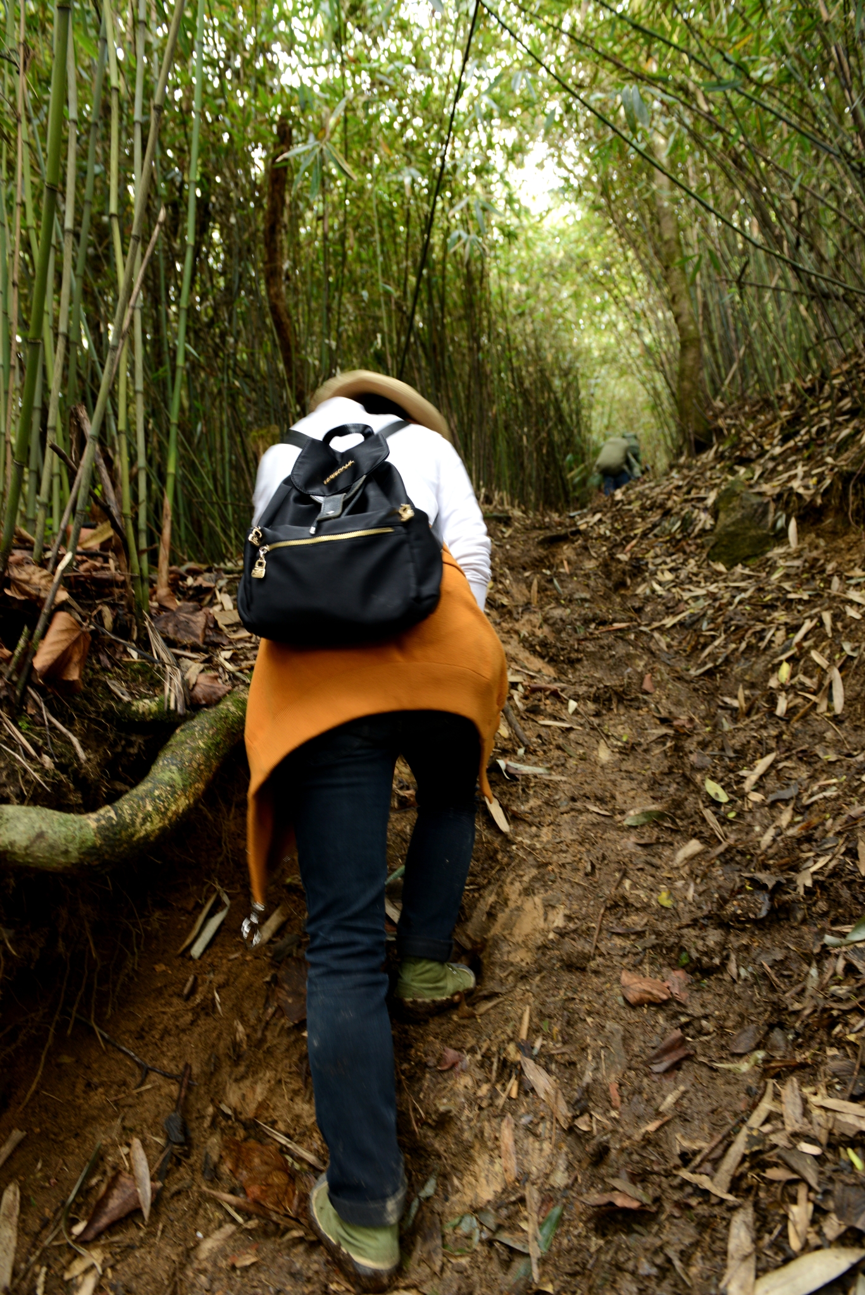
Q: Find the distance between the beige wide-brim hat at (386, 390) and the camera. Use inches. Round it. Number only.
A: 60
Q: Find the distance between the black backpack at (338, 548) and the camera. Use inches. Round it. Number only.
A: 47
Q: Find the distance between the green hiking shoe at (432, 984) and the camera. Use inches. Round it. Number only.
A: 59
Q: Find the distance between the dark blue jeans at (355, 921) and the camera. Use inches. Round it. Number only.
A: 49
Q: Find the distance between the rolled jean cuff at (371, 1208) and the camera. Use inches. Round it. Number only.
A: 48
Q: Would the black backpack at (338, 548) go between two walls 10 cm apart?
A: no
